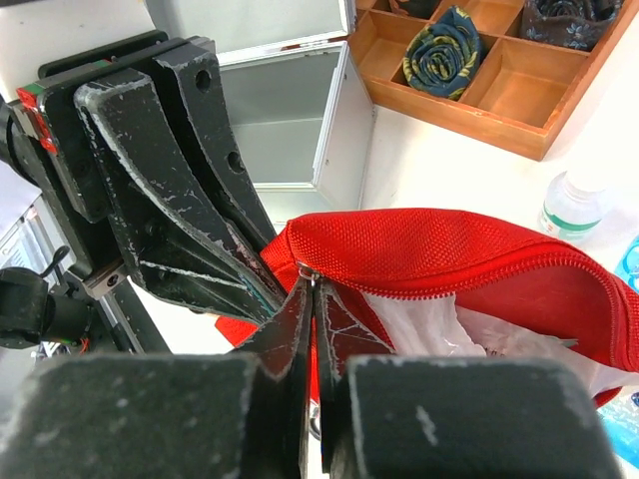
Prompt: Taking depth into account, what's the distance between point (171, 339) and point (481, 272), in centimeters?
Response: ~45.4 centimeters

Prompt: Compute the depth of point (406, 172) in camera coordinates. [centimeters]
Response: ~43.7 centimeters

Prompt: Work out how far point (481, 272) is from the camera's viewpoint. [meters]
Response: ~0.130 meters

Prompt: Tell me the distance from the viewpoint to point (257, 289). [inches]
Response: ~6.1 inches

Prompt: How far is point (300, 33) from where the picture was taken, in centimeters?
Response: ~42.6 centimeters

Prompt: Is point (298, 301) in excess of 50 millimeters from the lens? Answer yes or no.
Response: Yes

